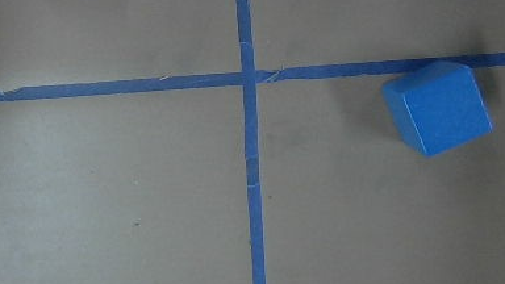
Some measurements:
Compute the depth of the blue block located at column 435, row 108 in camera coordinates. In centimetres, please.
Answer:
The blue block located at column 435, row 108 sits 41.1 centimetres from the camera.
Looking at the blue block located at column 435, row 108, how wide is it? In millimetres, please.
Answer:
For the blue block located at column 435, row 108, the width is 62 millimetres.
